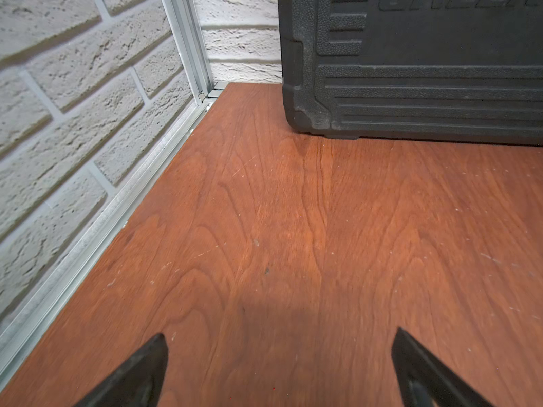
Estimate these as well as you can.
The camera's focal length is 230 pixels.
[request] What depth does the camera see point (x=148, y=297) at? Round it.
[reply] 7 inches
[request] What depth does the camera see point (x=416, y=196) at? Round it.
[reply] 8 inches
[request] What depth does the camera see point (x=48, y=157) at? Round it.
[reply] 9 inches
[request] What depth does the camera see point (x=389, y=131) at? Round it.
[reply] 10 inches
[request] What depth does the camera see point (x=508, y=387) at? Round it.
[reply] 5 inches
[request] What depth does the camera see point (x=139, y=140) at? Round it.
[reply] 13 inches
